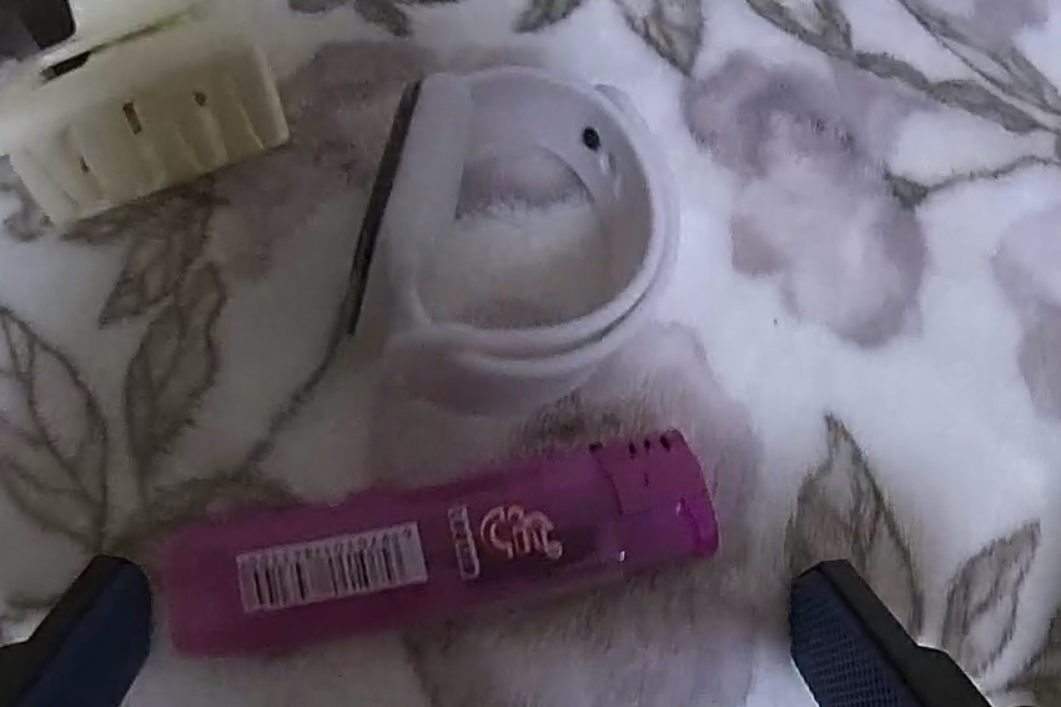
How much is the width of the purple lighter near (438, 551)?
Roughly 0.019m.
